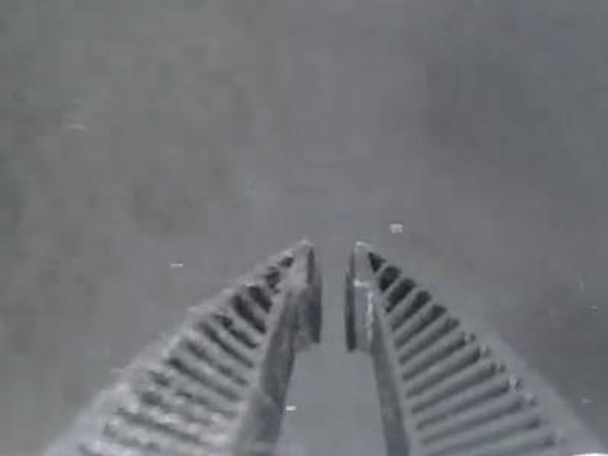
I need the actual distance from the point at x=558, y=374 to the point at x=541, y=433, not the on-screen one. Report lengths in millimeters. ~107 millimeters
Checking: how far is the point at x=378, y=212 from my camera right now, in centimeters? ~18.9 centimeters
